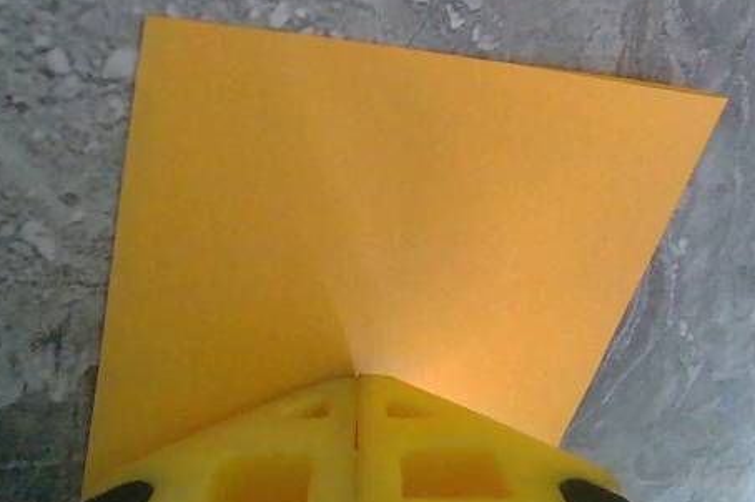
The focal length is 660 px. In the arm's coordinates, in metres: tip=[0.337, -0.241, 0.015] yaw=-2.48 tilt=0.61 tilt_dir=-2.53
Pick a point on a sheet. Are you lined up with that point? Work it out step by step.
Sheet: pixel (401, 201)
Going straight down, the gripper lands at: (347, 409)
Error right in the picture ≈ 0.006 m
Error up in the picture ≈ 0.034 m
Picture right, in the arm's axes = (cos(yaw), sin(yaw)) = (cos(-2.48), sin(-2.48)) = (-0.789, -0.614)
Picture up, in the arm's axes = (-sin(yaw), cos(yaw)) = (0.614, -0.789)
Move = error right × picture right + error up × picture up = 0.006 × (-0.789, -0.614) + 0.034 × (0.614, -0.789) = (0.016, -0.031) m
Target = tip + move = (0.337, -0.241) + (0.016, -0.031) = (0.353, -0.272) m
Distance to move = √(0.016² + (-0.031)²) = 0.035 m
Lined up (within 0.02 m)? 0.035 ≥ 0.02, so no
